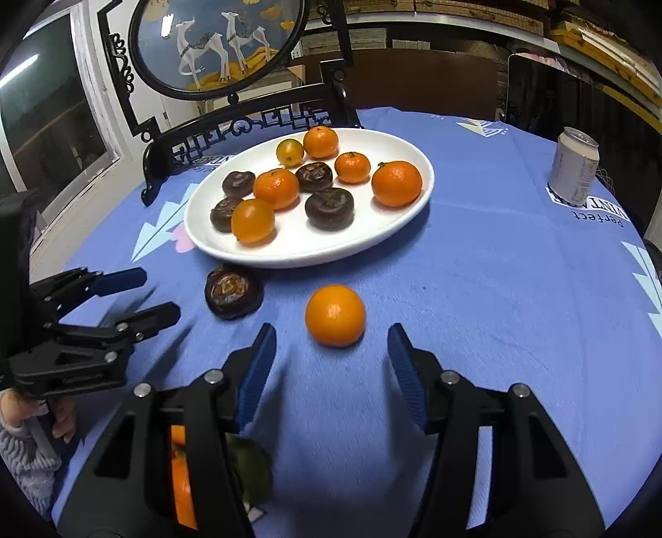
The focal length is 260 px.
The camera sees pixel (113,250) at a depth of 10.7 inches.
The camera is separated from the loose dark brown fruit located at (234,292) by 6.6 inches.
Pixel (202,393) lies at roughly 2.4 inches from the camera.
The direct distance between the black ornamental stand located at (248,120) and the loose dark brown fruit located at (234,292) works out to 13.1 inches.
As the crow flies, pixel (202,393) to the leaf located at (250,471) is 2.9 inches.
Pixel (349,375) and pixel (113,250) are 14.5 inches apart.
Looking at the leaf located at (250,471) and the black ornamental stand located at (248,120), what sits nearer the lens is the leaf.
